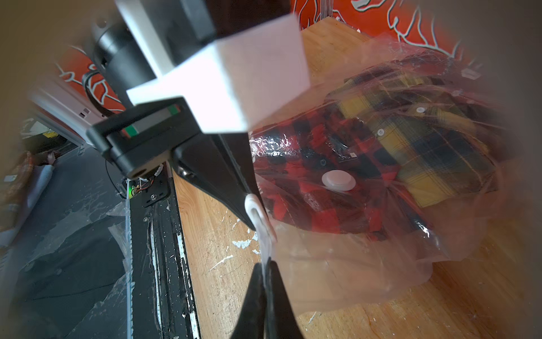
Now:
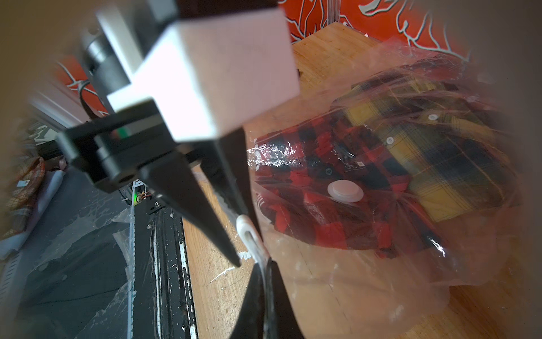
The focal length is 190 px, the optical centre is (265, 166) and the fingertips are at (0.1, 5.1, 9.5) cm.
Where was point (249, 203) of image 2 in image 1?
[254, 187]
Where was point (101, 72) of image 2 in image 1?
[114, 65]
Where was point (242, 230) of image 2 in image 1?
[249, 207]
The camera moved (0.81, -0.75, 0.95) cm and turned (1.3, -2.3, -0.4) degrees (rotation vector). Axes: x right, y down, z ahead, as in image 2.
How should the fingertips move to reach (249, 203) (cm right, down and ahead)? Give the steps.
Same point in image 1: (254, 187)
Lens distortion: small, but non-square pixels can throw off triangulation
Depth ≈ 12.8 cm
Right of the camera = (x − centre x) × depth / focal length = (249 − 265) × 12.8 / 190 = -1.1 cm
Down from the camera = (y − centre y) × depth / focal length = (203 − 166) × 12.8 / 190 = 2.5 cm
Offset = (right, down, depth) − fingertips = (-1.1, 2.5, 12.8) − (0.1, 5.1, 9.5) = (-1.2, -2.6, 3.3) cm
Between the fingers? no
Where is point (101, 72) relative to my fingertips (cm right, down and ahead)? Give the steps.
Same point in image 1: (114, 65)
Lens distortion: small
Without the rotation = (114, 65) rotated by (-1.3, 2.3, 0.4) degrees = (128, 72)
Parallax in x = 128 − 101 = 27 px
Pixels from centre = 128 − 265 = -137 px
Depth = (focal length × move right − pixels from centre × move ahead) / parallax = (190 × 0.81 − (-137) × 0.95) / 27 = (153.9 − (-130.15)) / 27 = 284.05 / 27 = 10.5 cm
Right of the camera ≈ -9.1 cm
Down from the camera ≈ -4.8 cm
Offset = (right, down, depth) − fingertips = (-9.1, -4.8, 10.5) − (0.1, 5.1, 9.5) = (-9.2, -9.9, 1.0) cm
Between the fingers? no
